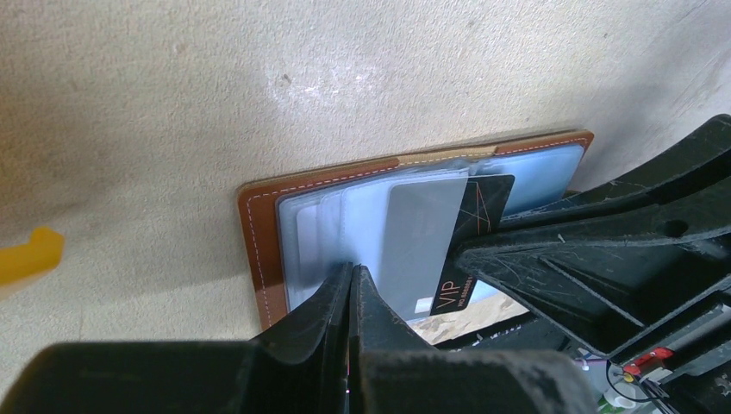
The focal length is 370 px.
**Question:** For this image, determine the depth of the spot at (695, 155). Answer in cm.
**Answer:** 14.5 centimetres

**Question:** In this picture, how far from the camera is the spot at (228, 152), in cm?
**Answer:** 10.8 centimetres

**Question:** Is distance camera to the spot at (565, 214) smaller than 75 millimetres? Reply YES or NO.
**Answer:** NO

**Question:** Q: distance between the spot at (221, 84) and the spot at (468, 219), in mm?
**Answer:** 110 millimetres

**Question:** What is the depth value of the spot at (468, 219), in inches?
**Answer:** 6.3 inches

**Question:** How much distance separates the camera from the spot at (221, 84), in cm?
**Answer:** 9.6 centimetres

